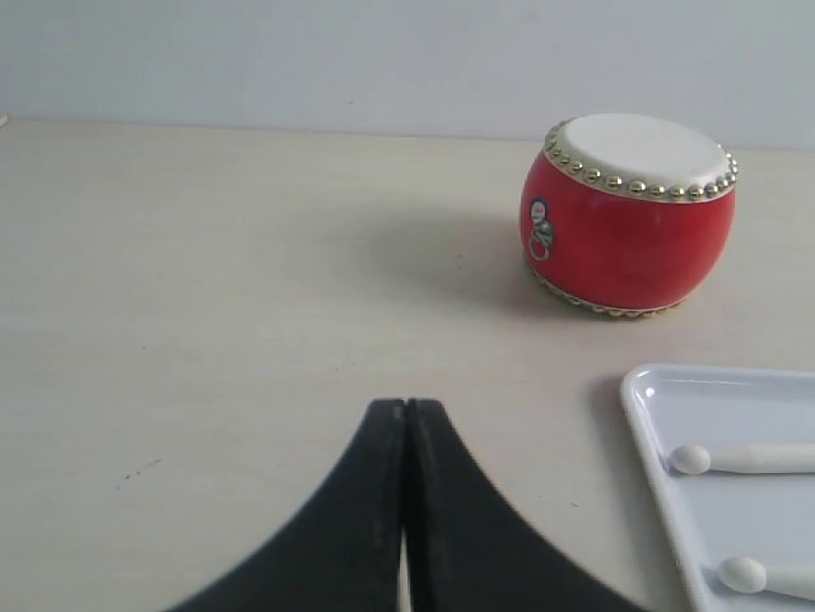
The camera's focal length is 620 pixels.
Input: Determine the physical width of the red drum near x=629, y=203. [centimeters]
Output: 13.5cm
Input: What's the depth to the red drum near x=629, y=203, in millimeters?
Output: 382mm
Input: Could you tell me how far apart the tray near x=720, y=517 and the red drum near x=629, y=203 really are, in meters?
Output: 0.178m
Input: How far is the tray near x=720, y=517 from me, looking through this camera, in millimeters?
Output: 311mm
